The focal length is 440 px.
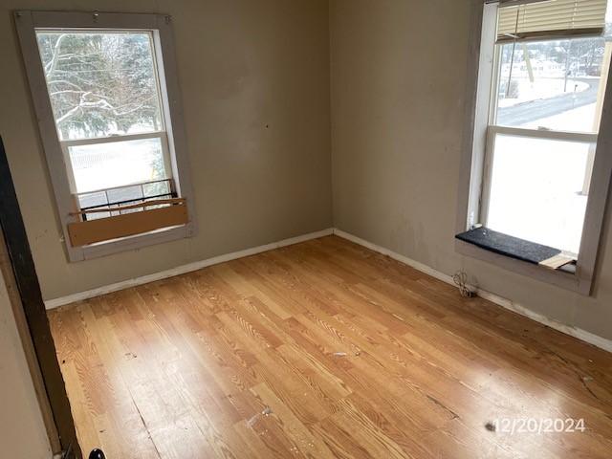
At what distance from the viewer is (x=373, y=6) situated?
342 cm

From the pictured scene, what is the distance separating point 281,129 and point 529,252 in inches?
88.3

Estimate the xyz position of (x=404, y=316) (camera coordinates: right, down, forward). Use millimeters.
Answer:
(650, 575, 2895)

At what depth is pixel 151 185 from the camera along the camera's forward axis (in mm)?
3453

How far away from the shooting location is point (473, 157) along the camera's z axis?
2.94 meters

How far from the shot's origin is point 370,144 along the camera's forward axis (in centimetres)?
379

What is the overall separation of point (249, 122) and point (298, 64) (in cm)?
69

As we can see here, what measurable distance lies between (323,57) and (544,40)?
1953mm

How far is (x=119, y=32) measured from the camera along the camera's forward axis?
9.99 feet

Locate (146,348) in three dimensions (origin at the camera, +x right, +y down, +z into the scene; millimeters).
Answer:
(-965, 721, 2670)

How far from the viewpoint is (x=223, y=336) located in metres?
2.76

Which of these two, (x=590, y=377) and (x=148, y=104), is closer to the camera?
(x=590, y=377)

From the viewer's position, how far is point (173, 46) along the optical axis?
3.22 m

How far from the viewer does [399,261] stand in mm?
3734

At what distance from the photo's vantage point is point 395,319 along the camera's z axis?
113 inches

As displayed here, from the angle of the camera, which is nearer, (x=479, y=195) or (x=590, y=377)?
(x=590, y=377)

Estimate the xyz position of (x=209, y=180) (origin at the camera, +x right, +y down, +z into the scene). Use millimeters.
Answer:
(-796, -408, 3650)

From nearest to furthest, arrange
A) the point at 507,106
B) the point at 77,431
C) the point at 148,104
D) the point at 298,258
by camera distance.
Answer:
the point at 77,431 < the point at 507,106 < the point at 148,104 < the point at 298,258

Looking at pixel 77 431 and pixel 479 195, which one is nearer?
pixel 77 431

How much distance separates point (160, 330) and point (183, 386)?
0.64 m

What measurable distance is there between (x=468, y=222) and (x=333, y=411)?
5.55ft

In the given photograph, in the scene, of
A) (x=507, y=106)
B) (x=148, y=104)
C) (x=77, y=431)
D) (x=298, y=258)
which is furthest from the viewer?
(x=298, y=258)

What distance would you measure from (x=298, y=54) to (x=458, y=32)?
1435 millimetres
